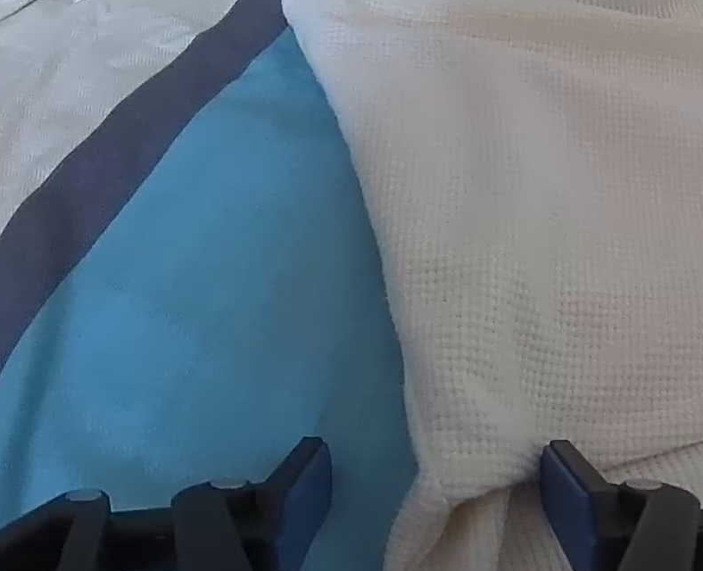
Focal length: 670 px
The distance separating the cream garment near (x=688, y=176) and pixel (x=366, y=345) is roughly 11.1 cm.
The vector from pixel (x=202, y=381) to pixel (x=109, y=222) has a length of 6.3 cm.
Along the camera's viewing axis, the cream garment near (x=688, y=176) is 18.4 cm out.
